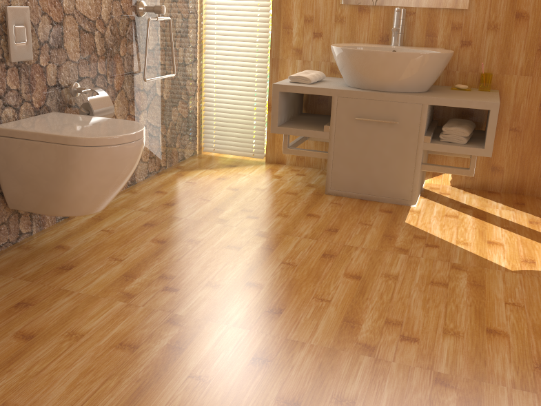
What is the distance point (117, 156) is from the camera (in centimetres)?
219

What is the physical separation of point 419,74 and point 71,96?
5.46ft

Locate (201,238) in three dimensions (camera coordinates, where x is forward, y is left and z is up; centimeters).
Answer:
(264, 30, -15)

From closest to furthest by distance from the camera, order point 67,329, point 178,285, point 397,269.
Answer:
1. point 67,329
2. point 178,285
3. point 397,269

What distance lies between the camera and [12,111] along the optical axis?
2326 millimetres

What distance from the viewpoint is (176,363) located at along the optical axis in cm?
174

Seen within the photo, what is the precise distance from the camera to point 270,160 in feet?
12.8

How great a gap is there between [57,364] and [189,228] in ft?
3.67

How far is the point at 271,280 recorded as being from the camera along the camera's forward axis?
2279 millimetres

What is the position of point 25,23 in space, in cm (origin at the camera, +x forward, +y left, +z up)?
(230, 94, 69)

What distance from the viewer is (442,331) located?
1.98 meters

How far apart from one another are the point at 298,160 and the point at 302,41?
0.72 metres

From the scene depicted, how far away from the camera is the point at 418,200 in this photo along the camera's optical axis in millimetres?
3297

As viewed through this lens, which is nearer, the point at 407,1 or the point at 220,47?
the point at 407,1

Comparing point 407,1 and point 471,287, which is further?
point 407,1

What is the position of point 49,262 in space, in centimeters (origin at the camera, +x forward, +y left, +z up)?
(234, 85, -23)

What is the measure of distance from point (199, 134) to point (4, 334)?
7.64 ft

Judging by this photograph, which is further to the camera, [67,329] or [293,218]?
[293,218]

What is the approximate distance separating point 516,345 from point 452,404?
0.42 meters

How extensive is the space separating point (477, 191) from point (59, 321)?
247cm

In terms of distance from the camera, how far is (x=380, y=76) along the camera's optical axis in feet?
10.1

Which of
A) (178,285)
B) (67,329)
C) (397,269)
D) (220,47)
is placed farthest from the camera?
(220,47)

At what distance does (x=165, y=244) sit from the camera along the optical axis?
2561 mm
